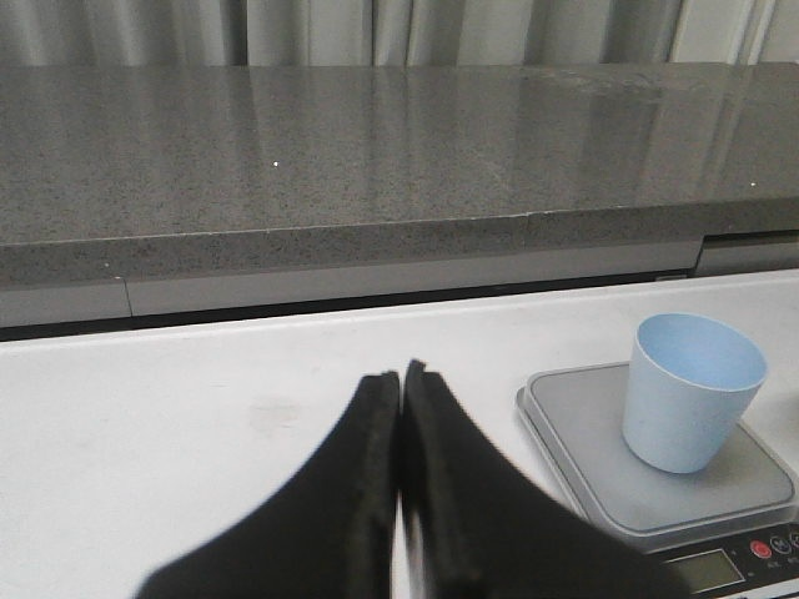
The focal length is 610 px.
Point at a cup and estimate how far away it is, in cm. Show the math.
Location: (687, 414)
Endpoints: (638, 455), (720, 322)
Span in pixels = √((720 − 638)² + (455 − 322)²) = 156 px
Real span ≈ 10.1 cm
Distance from the camera = focal length × real span / span in pixels = 610 × 10.1 / 156 = 39.5 cm
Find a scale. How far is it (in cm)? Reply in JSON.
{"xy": [722, 523], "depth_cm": 36.9}
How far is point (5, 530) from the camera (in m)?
0.384
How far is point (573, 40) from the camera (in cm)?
118.9
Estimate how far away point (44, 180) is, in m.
0.604
